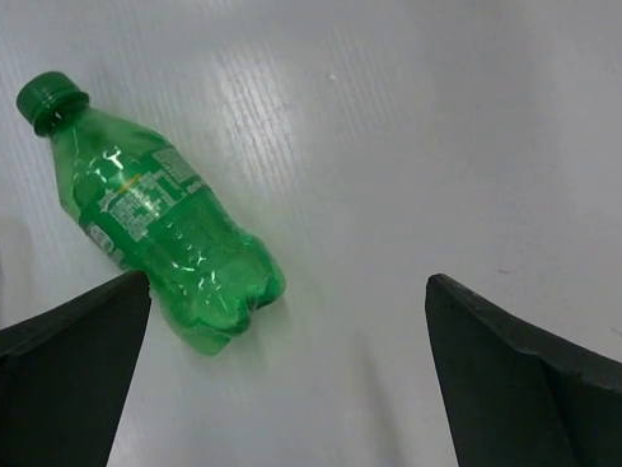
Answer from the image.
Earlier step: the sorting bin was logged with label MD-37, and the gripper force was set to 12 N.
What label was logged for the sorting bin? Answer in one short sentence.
The sorting bin was logged with label MD-37.
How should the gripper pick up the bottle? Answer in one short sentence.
Close the jaws gently around its middle so the thin plastic isn't crushed.
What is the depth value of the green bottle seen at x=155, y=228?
approx. 8.9 in
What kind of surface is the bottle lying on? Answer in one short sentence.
It is lying on a smooth, pale grey-white surface.
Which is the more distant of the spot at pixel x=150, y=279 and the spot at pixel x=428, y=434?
the spot at pixel x=428, y=434
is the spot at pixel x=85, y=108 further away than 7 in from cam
yes
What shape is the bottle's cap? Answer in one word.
Round
